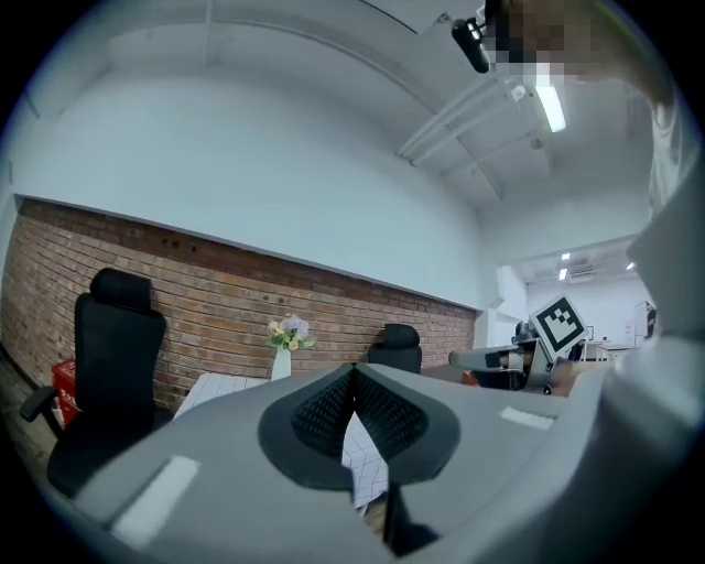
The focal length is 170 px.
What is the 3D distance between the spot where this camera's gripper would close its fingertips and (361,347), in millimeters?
1055

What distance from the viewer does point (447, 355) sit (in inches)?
63.19

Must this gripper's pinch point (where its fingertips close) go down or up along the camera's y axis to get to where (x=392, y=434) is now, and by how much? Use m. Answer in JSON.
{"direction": "down", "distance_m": 0.023}

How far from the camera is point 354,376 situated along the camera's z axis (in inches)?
3.92

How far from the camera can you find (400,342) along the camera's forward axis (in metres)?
1.082

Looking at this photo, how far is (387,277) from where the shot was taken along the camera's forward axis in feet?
3.608

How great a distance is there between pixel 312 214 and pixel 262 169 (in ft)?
1.297

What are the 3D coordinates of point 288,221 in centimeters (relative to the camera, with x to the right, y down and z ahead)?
(-33.6, -31.1, 81.2)

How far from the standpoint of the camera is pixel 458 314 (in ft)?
5.950

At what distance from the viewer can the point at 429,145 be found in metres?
1.356

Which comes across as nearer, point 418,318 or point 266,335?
point 266,335

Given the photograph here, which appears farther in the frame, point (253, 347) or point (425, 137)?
point (425, 137)

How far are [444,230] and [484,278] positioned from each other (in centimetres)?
119.4

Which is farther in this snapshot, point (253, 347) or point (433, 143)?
point (433, 143)

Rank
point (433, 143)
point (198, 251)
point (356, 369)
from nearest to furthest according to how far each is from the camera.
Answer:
point (356, 369), point (198, 251), point (433, 143)

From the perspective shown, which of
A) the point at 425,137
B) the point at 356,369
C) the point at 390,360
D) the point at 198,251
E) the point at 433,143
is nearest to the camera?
the point at 356,369

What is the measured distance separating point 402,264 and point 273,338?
964mm

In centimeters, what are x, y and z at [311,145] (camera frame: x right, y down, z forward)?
(-28.3, -93.2, 94.1)

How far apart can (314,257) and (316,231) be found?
14.8 cm

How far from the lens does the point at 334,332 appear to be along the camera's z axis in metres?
1.004

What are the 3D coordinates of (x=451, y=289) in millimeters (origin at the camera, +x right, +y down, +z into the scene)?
(988, 80, 1525)

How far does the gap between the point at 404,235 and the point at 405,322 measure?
711 millimetres

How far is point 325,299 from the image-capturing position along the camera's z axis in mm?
1005

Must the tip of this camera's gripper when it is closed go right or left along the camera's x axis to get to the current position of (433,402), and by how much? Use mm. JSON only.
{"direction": "right", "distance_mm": 26}

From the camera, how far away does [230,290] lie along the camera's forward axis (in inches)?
29.39

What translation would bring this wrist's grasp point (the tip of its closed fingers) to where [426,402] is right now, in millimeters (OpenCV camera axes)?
(23, -3, -53)

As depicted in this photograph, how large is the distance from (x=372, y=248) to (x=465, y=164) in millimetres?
1935
